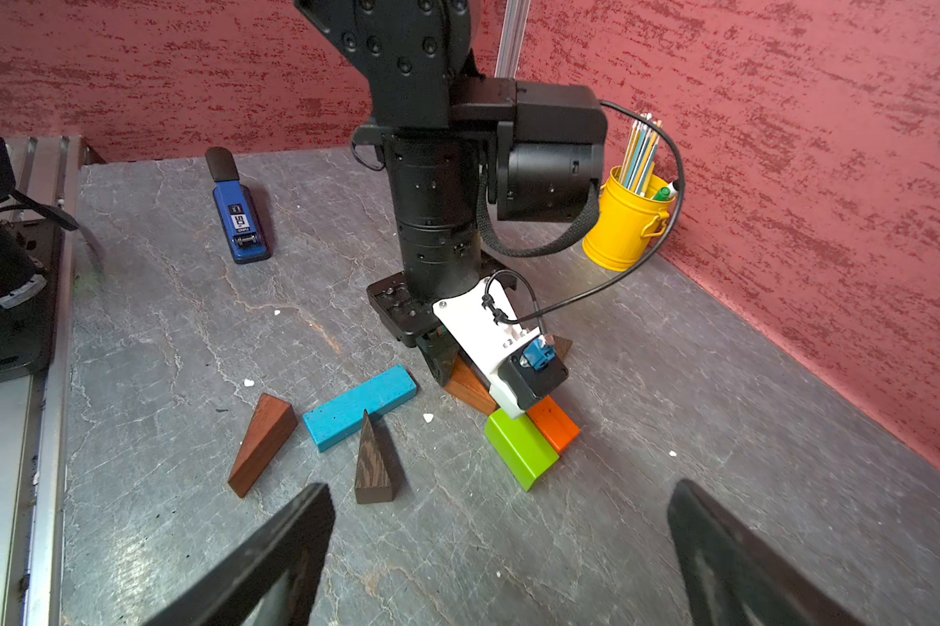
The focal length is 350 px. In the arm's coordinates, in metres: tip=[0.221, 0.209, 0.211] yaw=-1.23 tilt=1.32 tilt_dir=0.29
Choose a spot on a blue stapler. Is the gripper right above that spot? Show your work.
Blue stapler: pixel (239, 222)
Where the gripper would land: below the image
Gap right in the image ≈ -0.263 m
Gap up in the image ≈ 0.308 m
Image right, in the arm's axes = (cos(yaw), sin(yaw)) = (cos(-1.23), sin(-1.23)) = (0.334, -0.942)
Image up, in the arm's axes = (-sin(yaw), cos(yaw)) = (0.942, 0.334)
Move = gap right × image right + gap up × image up = -0.263 × (0.334, -0.942) + 0.308 × (0.942, 0.334) = (0.202, 0.351) m
Target = tip + move = (0.221, 0.209) + (0.202, 0.351) = (0.423, 0.560) m
Distance to move = √(0.202² + 0.351²) = 0.405 m
Lined up (within 0.02 m)? 0.405 ≥ 0.02, so no
